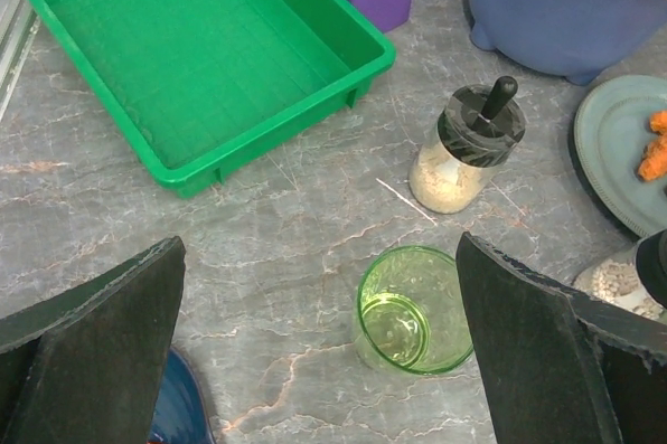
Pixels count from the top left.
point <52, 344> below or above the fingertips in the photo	below
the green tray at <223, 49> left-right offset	left 0.104m
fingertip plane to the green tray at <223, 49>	0.348m
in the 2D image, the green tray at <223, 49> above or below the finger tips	above
